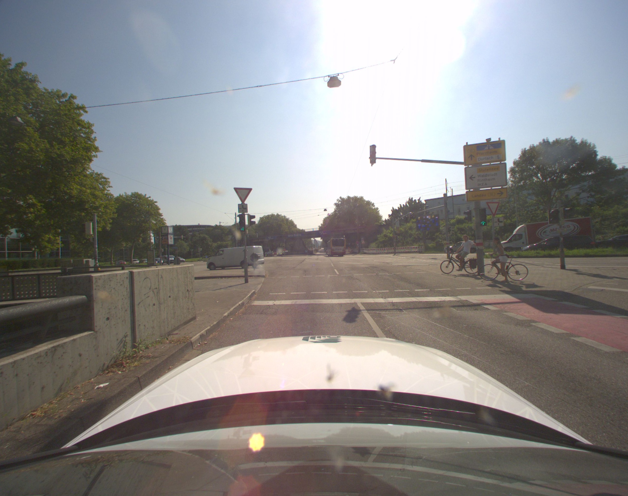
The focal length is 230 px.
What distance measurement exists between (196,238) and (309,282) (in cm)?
7736

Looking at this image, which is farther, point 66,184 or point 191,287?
point 66,184

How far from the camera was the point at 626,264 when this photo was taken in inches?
501

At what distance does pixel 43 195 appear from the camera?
55.2ft

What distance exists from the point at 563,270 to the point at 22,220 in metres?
32.6

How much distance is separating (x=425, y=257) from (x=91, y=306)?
26986 millimetres

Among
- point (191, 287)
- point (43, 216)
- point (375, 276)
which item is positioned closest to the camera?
point (191, 287)

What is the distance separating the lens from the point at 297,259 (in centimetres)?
2982

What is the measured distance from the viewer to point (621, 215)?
30.8 meters

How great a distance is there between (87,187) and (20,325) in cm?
2069

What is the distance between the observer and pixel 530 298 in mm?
6256

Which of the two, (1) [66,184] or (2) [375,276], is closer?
(2) [375,276]

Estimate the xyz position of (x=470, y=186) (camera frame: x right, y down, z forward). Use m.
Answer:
(7.01, -2.74, 10.83)

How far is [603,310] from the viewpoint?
5.04 metres

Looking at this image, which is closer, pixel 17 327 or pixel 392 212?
pixel 17 327

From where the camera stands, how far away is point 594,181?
24812 mm

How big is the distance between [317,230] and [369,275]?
179 ft

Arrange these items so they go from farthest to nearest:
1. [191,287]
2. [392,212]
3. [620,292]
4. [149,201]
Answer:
[392,212]
[149,201]
[620,292]
[191,287]

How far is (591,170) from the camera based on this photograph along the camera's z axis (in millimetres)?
24829

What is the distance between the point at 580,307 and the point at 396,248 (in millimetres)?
37334

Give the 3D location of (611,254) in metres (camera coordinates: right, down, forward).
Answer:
(20.33, 0.55, 16.28)

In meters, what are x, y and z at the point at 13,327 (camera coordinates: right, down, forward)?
(-7.48, 1.97, 5.77)

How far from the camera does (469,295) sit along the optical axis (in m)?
6.88
